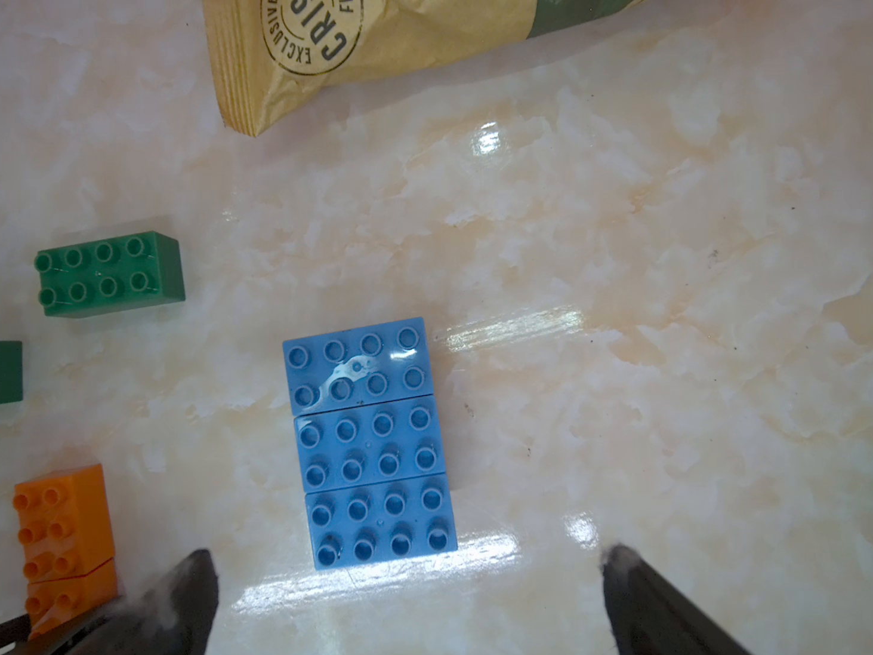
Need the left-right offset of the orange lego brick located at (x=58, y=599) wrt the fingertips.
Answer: 17.4 cm to the left or so.
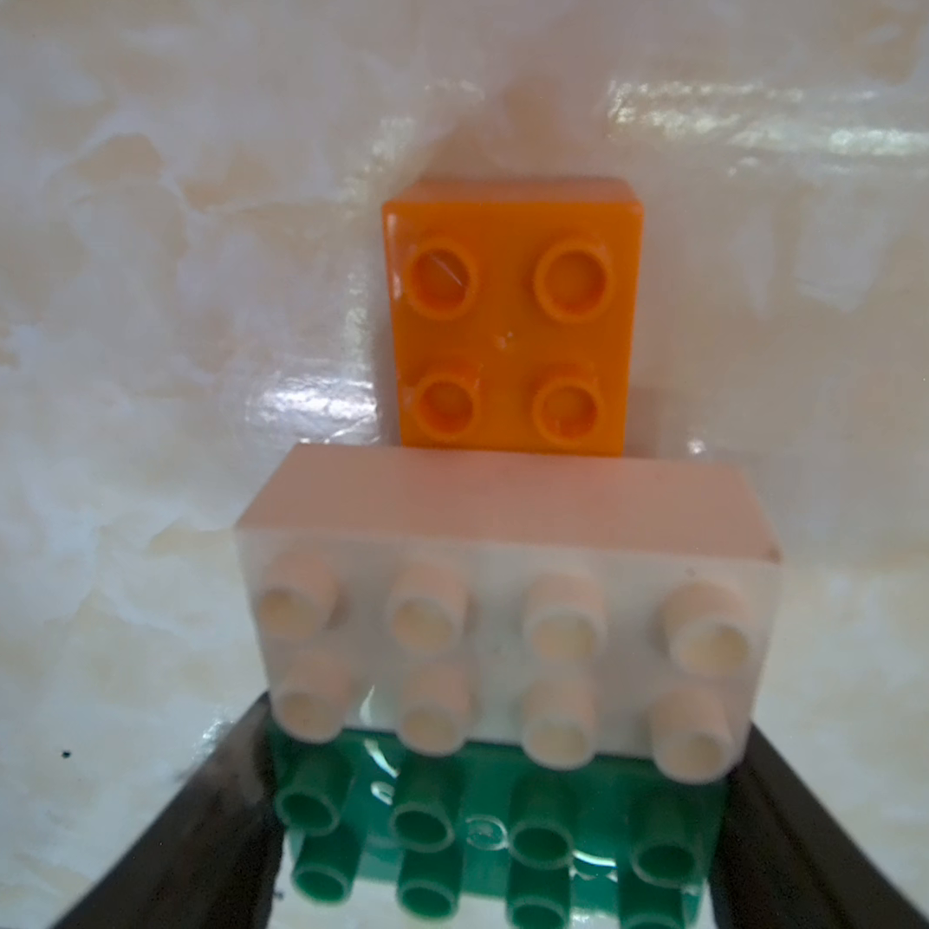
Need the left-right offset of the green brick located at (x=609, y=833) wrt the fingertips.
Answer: 1.6 cm to the right or so.
